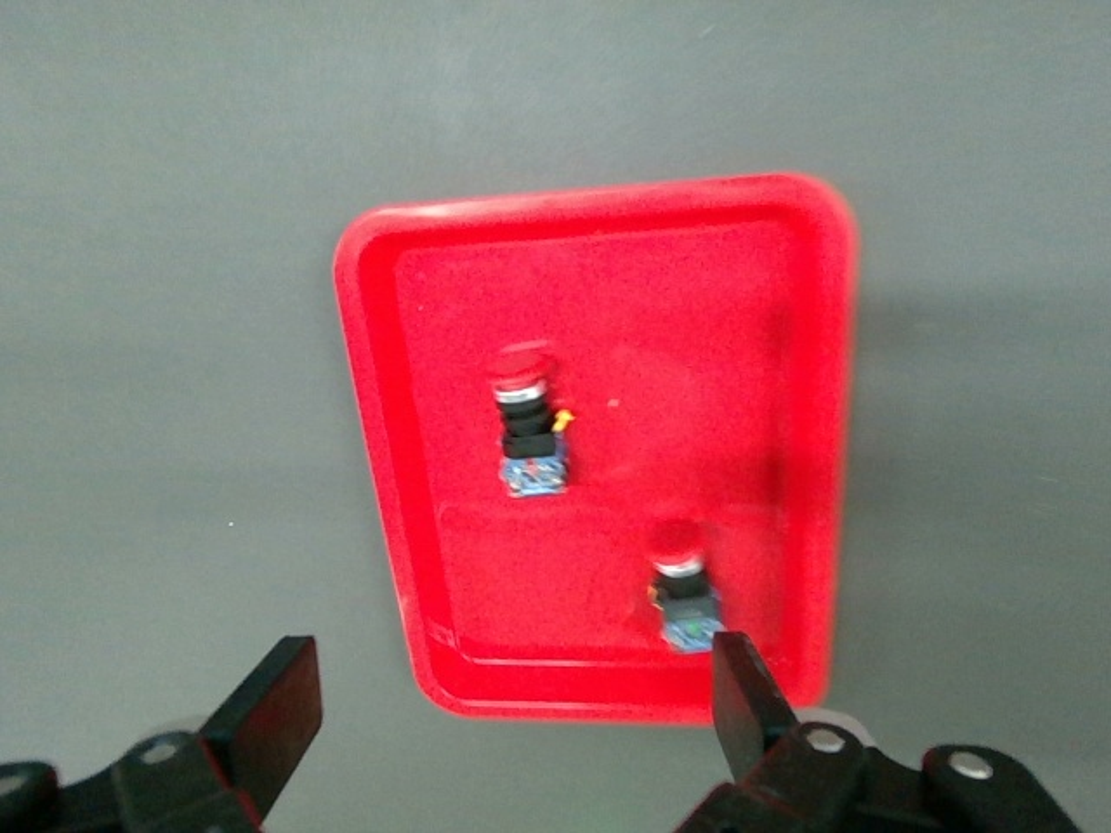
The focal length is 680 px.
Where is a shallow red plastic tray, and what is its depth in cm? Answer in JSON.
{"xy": [688, 304], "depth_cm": 36.3}
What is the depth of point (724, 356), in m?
0.37
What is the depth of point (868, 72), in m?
0.32
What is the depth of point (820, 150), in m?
0.33
